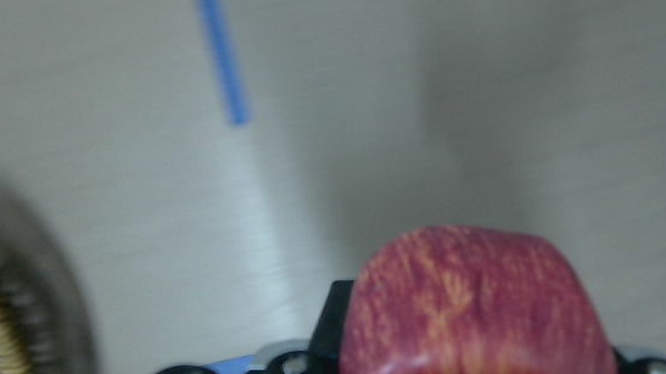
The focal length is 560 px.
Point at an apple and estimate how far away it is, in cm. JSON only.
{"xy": [474, 325], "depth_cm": 10.1}
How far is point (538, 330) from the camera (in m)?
0.101
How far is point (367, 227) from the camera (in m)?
0.236
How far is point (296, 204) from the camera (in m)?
0.237
